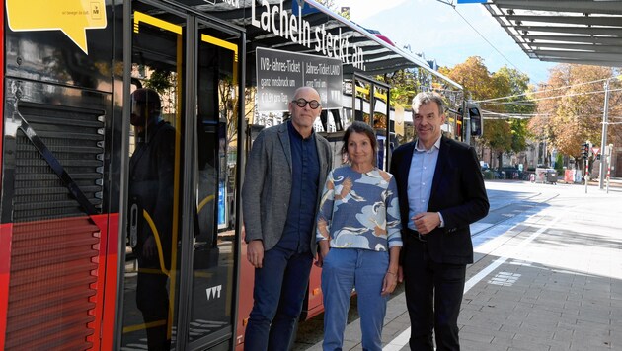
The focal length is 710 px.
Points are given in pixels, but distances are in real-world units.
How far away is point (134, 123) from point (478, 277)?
8069mm

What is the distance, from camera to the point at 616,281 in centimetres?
1080

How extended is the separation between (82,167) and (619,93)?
2556 inches

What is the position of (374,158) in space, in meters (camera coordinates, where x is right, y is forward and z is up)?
(0.41, 4.52, 0.11)

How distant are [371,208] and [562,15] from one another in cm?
933

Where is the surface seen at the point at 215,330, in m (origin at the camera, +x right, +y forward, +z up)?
(-0.60, 4.48, -0.98)

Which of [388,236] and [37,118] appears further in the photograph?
[388,236]

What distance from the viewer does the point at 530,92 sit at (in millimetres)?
74438

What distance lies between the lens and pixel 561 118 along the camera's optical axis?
64.1 meters

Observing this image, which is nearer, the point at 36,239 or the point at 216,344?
the point at 36,239

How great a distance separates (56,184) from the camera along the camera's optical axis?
10.0 ft

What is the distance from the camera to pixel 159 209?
383 centimetres

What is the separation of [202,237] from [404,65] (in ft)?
16.1

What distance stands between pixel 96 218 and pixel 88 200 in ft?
0.31

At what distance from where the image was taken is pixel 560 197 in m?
38.9

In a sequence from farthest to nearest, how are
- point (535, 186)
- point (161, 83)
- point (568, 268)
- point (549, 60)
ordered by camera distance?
1. point (535, 186)
2. point (549, 60)
3. point (568, 268)
4. point (161, 83)

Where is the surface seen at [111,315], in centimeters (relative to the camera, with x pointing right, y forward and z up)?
(-96, 339, -67)

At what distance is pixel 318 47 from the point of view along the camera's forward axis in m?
5.86

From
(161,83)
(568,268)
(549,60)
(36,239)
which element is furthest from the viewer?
(549,60)

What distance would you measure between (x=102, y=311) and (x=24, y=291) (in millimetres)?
529

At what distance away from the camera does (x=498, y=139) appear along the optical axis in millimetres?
75062

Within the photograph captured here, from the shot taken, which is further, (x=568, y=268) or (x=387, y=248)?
(x=568, y=268)

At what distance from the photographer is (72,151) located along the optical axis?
10.3 feet
